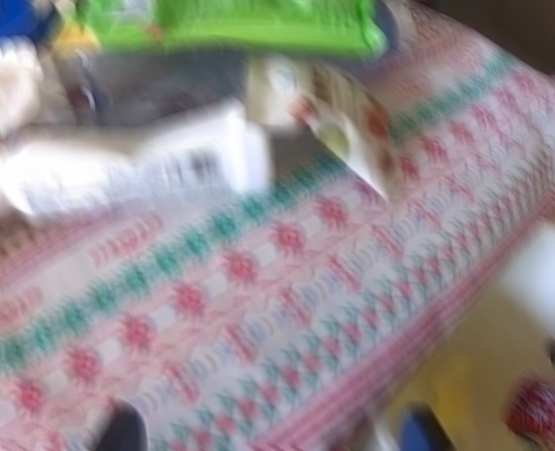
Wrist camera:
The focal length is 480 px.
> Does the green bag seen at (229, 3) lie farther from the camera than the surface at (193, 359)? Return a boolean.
True
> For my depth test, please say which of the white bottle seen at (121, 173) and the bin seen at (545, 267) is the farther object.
The bin
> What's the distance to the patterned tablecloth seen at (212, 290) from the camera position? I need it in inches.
Approximately 8.3 inches
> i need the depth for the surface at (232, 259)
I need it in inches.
Approximately 8.8 inches
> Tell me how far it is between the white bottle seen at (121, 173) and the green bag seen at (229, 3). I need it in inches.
Approximately 4.6 inches
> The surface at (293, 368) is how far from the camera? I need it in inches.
Approximately 7.5 inches
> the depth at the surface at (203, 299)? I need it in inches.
Approximately 8.2 inches
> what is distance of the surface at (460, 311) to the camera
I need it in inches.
Approximately 8.6 inches
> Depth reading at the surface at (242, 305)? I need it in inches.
Approximately 8.2 inches
